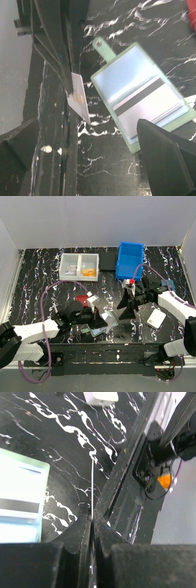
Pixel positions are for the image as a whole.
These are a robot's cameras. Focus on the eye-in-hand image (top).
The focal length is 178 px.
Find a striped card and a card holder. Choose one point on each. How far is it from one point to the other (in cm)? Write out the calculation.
Striped card: at (147, 104), depth ≈ 25.9 cm
Card holder: at (123, 71), depth ≈ 30.0 cm
Offset in the image plane ≈ 6.2 cm
Depth offset = 30.0 − 25.9 = 4.1 cm
Straight-line distance = √(offset in the image plane² + depth offset²) = √(6.2² + 4.1²) = 7.4 cm
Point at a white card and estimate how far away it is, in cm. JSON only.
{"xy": [79, 102], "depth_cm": 20.6}
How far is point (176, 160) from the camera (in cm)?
7.8
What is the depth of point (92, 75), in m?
0.335
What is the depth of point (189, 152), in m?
0.071
